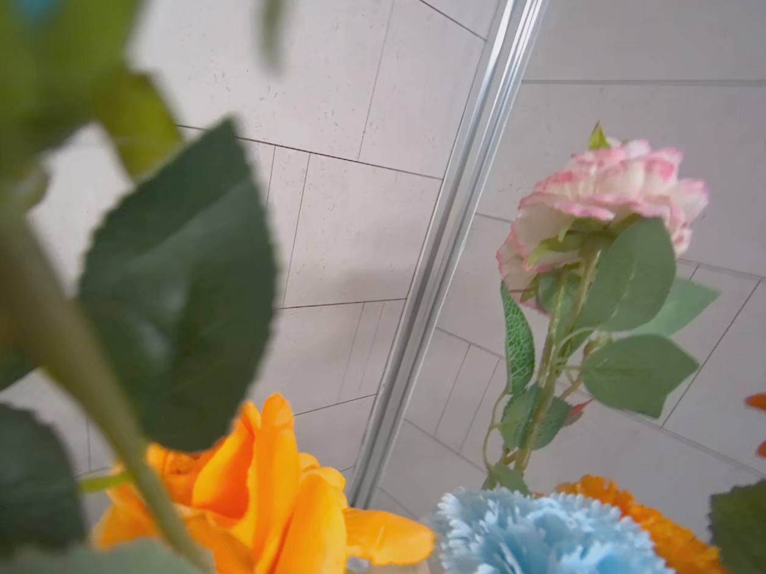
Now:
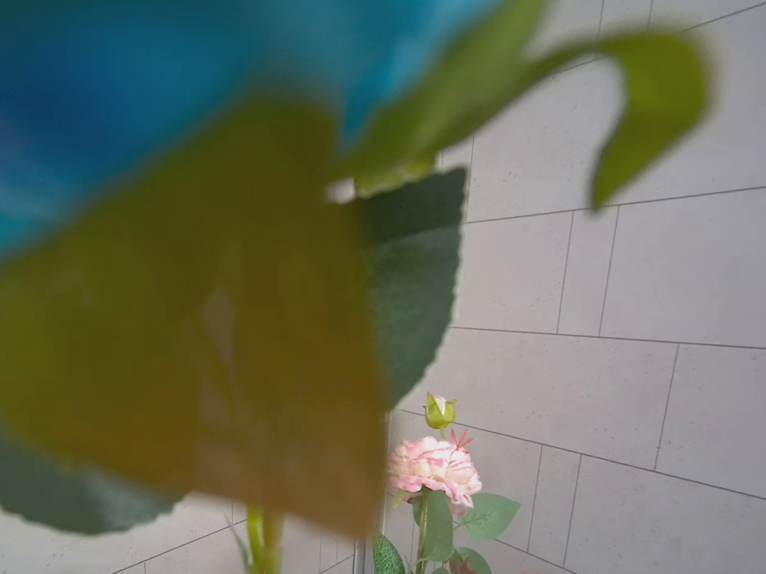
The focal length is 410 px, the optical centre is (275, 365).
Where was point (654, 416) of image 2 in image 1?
out of view
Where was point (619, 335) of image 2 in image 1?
out of view
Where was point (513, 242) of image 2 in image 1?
out of view
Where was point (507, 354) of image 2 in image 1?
[689, 127]
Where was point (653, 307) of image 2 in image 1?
out of view
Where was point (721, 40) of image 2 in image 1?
out of view
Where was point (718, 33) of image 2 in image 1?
out of view
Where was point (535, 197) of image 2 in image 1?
out of view
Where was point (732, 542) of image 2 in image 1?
out of view
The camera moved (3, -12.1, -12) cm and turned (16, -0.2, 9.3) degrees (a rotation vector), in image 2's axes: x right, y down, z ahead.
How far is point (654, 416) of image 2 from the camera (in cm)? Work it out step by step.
Match in image 1: out of view, so can't triangulate
Depth by eye: about 39.8 cm
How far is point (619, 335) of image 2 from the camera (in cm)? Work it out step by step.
Match in image 1: out of view, so can't triangulate
Depth by eye: about 41.2 cm
